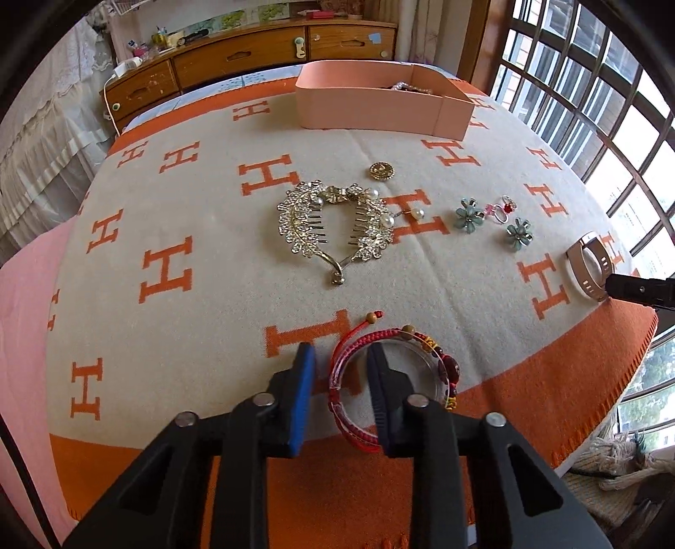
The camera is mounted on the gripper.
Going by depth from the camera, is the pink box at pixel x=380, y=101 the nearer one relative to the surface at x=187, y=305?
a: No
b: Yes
a
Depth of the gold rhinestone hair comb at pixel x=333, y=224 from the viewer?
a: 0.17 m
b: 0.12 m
a
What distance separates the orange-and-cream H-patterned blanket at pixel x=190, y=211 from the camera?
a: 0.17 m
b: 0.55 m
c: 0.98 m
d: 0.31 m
a
